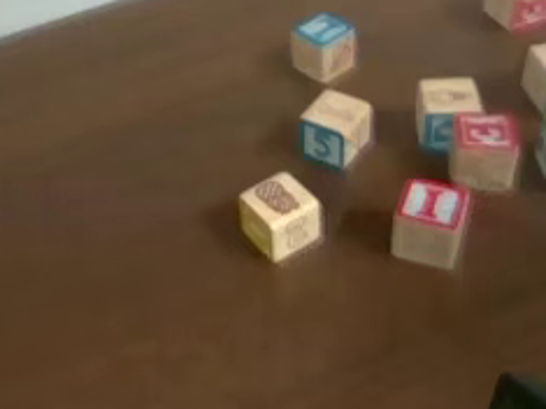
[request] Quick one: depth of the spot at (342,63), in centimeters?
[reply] ~51.5 centimeters
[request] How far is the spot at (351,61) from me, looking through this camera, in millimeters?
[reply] ~524 millimeters
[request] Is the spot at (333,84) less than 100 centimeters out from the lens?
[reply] yes
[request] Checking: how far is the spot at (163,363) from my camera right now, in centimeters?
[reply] ~37.3 centimeters
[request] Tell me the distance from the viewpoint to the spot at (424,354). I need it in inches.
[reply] ~14.8 inches
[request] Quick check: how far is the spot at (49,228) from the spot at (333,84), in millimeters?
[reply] ~210 millimeters
